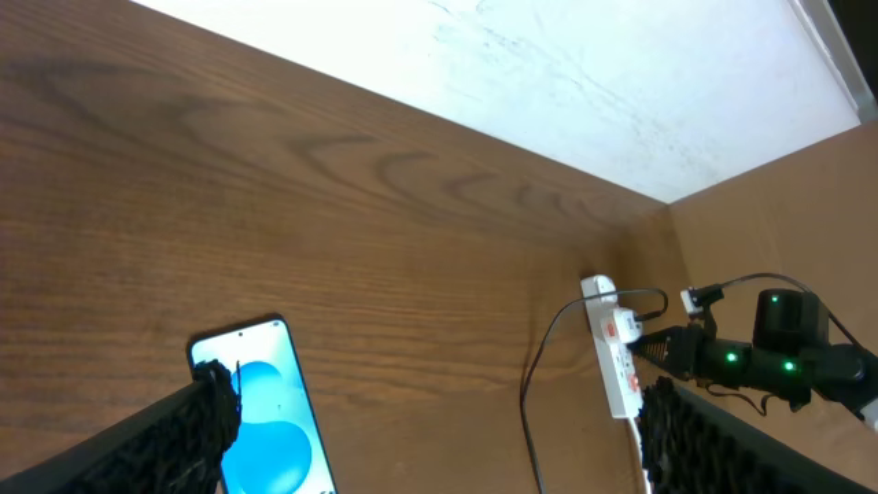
Prompt: After going 7 centimeters forward, am I still short of the phone?
Response: yes

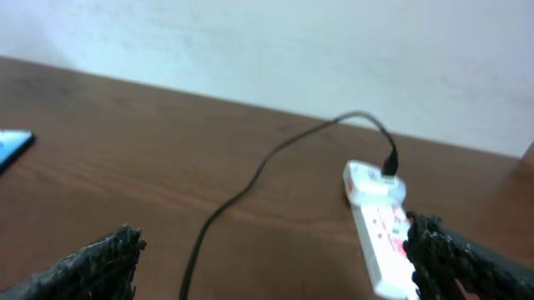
Prompt: After going 40 centimeters forward, am I still short of the white adapter at column 375, row 191?
Response: no

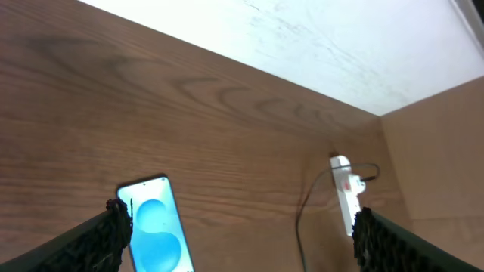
Prompt: After going 22 centimeters forward, am I still short of the phone?
Response: no

